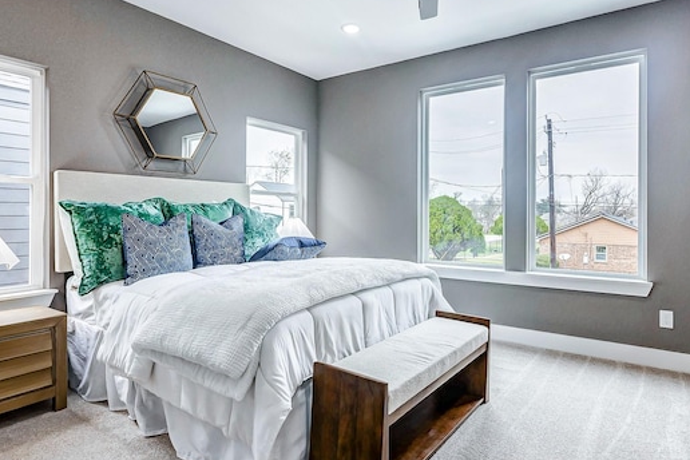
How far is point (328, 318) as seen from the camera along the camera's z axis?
76.7 inches

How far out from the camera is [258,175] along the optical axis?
14.6ft

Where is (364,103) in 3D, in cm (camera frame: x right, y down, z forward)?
(23, -141, 462)

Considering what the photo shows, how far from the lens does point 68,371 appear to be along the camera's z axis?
2813mm

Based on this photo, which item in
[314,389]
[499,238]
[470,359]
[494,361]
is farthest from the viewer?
[499,238]

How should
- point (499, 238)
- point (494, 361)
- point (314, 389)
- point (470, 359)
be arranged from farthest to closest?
point (499, 238)
point (494, 361)
point (470, 359)
point (314, 389)

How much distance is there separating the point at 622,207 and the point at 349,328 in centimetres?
255

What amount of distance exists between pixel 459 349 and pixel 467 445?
17.8 inches

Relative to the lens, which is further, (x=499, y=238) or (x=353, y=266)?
(x=499, y=238)

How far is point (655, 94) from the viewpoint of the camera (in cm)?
295

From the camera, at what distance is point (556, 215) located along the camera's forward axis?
3.47 meters

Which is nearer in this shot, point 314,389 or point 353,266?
point 314,389

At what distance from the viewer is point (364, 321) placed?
2148 mm

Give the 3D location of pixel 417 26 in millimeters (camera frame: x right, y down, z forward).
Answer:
(625, -1731, 3464)

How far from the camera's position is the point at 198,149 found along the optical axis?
379cm

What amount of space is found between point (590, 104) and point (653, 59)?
517 millimetres

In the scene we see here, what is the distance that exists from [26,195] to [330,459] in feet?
8.49

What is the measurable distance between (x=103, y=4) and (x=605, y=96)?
393 cm

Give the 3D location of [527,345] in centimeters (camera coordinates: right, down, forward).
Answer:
(159, 100, 352)

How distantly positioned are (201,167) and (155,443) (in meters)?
2.38

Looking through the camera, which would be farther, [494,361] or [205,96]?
[205,96]

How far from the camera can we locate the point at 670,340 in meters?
2.92

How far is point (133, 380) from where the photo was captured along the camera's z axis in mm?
2121
